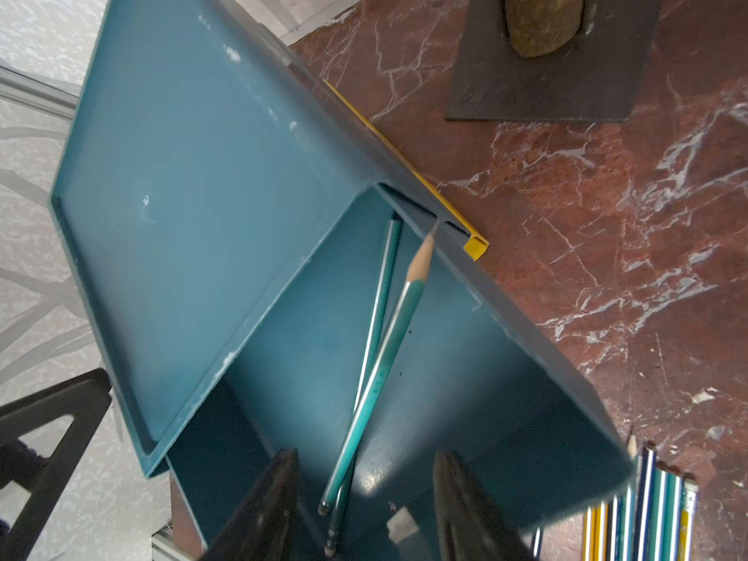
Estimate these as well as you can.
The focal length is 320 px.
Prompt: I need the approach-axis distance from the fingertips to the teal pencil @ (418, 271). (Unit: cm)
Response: 2.7

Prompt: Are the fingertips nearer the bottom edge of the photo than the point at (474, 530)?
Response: nope

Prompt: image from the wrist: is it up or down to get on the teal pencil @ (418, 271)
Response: up

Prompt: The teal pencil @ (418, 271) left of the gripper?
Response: nope

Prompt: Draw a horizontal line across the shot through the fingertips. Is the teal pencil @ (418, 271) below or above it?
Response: above

